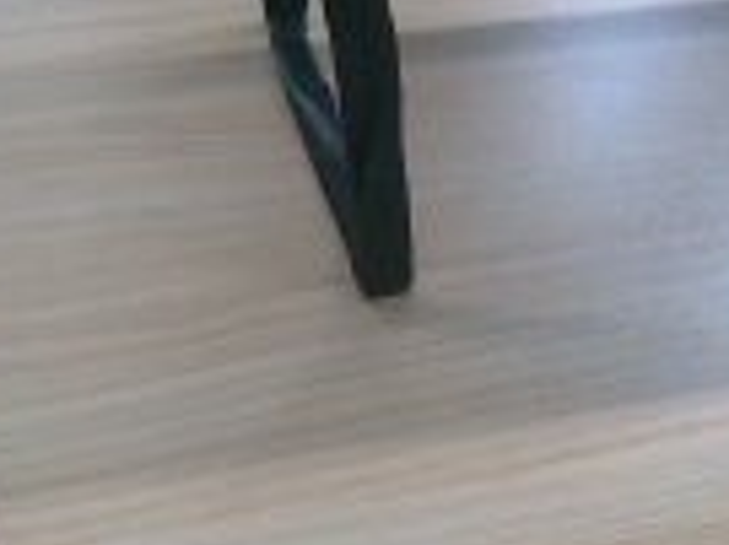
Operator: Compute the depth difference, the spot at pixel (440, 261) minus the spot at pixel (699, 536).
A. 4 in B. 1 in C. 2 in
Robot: A
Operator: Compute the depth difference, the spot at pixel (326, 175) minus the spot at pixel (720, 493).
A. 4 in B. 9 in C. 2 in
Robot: A
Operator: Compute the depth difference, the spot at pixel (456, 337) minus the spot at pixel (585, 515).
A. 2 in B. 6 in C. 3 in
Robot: A
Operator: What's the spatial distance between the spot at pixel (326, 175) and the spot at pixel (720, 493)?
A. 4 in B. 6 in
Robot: B
